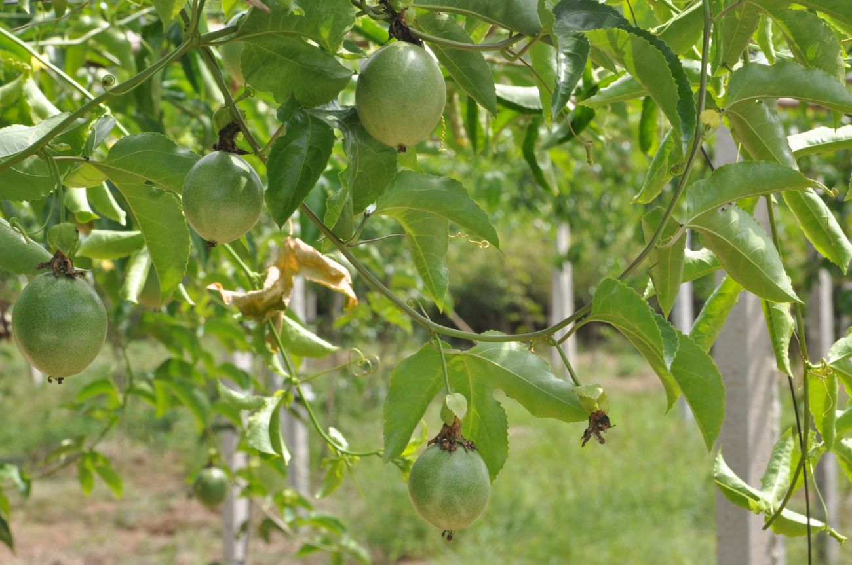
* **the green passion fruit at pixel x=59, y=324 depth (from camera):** 86.6 cm.
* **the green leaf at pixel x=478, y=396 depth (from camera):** 93.7 cm.
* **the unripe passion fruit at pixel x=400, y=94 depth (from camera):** 81.6 cm.
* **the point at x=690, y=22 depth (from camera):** 92.9 cm.
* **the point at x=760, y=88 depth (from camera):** 87.0 cm.
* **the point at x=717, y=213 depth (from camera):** 85.6 cm.
